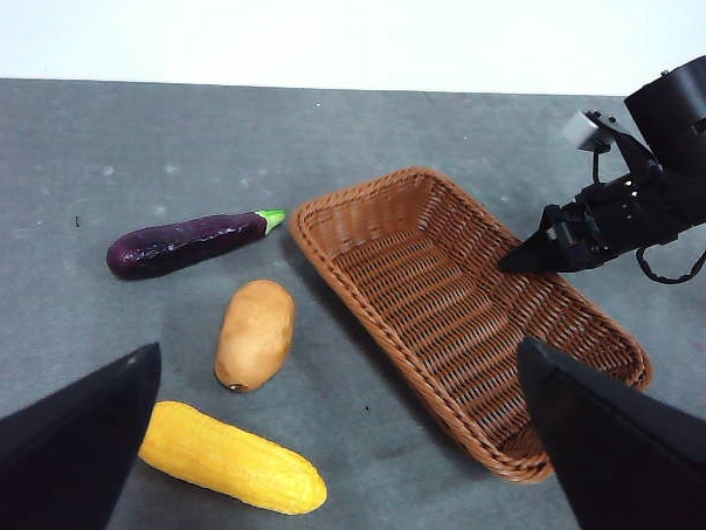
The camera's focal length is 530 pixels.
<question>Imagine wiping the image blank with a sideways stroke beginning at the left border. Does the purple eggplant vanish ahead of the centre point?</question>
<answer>Yes</answer>
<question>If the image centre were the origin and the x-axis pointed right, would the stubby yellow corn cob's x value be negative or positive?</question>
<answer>Negative</answer>
